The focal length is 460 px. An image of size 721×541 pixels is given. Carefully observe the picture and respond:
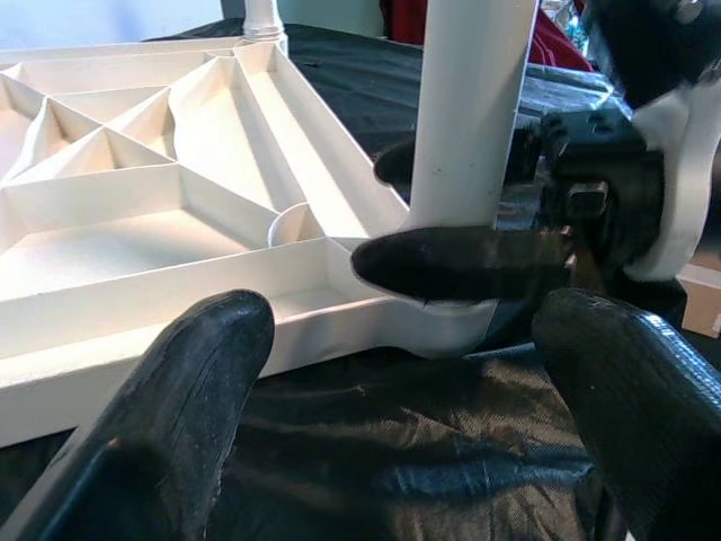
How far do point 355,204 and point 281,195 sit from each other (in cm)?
4.2

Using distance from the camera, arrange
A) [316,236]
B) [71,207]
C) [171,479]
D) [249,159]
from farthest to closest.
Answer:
[249,159] > [71,207] > [316,236] > [171,479]

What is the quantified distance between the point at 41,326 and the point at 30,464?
0.153 ft

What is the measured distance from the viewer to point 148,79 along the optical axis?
1.346 ft

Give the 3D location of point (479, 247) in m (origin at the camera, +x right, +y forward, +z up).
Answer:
(0.035, 0.138, 0.006)

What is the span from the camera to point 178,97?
337 millimetres

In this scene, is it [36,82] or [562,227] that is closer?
[562,227]

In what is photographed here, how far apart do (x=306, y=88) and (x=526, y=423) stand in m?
0.281

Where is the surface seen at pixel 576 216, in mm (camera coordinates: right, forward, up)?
(64, 138, 16)

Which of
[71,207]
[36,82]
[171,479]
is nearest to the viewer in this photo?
[171,479]

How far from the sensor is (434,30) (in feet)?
0.432

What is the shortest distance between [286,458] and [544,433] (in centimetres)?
8.8

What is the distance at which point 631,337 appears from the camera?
71 millimetres

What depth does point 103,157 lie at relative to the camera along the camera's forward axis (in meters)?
0.275

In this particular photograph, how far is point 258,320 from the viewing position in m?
0.091

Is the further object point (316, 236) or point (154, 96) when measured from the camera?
point (154, 96)

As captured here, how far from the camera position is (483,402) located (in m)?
0.167

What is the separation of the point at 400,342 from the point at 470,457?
0.164ft

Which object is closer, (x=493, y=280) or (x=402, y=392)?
(x=493, y=280)

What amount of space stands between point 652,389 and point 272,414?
0.127m

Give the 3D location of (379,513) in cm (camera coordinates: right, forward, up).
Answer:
(0.5, 13.8, -7.3)

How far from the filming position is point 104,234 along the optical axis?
0.233 metres

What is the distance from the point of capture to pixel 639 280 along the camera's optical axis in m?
0.147
